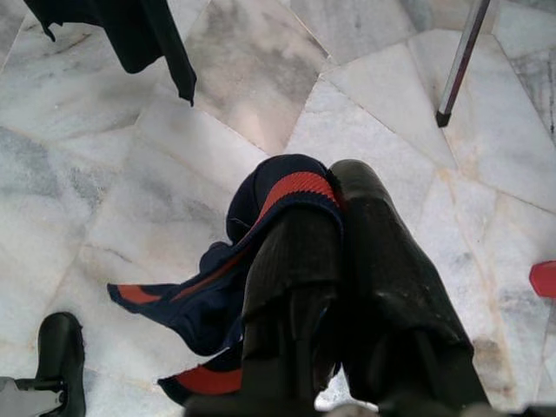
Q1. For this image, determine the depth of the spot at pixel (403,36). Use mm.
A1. About 849 mm.

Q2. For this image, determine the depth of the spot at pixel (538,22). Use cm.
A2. About 89.6 cm.

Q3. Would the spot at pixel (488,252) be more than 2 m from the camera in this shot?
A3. No.

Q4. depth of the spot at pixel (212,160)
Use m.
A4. About 0.724 m.

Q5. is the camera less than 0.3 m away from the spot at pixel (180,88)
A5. No.

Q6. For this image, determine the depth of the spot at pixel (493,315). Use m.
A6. About 0.715 m.

